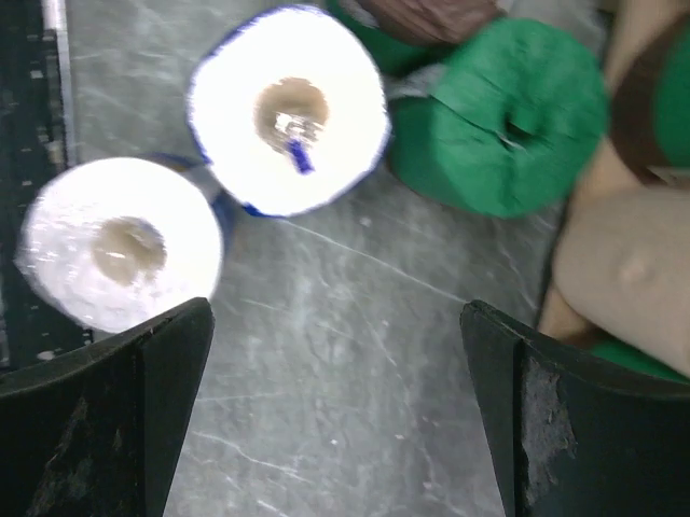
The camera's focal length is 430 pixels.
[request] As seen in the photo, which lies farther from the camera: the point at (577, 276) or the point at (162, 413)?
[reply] point at (577, 276)
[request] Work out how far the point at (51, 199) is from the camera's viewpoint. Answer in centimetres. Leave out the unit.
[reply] 22.5
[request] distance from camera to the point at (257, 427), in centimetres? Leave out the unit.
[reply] 40.1
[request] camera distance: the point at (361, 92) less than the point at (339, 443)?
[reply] Yes
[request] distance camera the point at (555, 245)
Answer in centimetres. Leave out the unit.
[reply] 40.1
